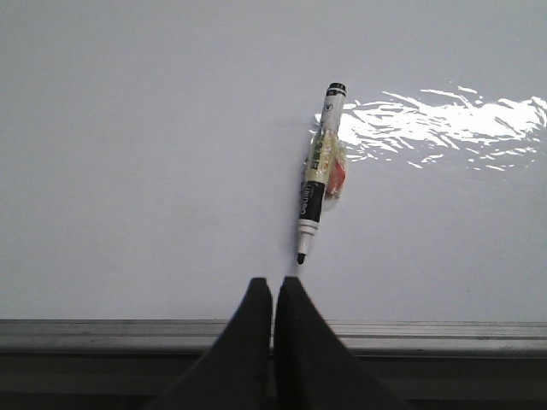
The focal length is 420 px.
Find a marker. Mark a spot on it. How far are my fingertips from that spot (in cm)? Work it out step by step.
Where the fingertips would meet: pixel (272, 307), depth ≈ 11.6 cm
Marker: pixel (318, 168), depth ≈ 29.5 cm
Ahead = object depth − fingertip depth = 29.5 − 11.6 = 17.9 cm
Right of the fingertips ≈ 3.1 cm
Down from the fingertips ≈ -4.6 cm
Distance = √(ahead² + right² + down²) = √(17.9² + 3.1² + (-4.6)²) = 18.7 cm
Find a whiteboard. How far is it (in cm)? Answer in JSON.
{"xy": [158, 120], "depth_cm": 33.8}
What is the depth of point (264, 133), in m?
0.334
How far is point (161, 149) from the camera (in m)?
0.329
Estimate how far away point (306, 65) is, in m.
0.355
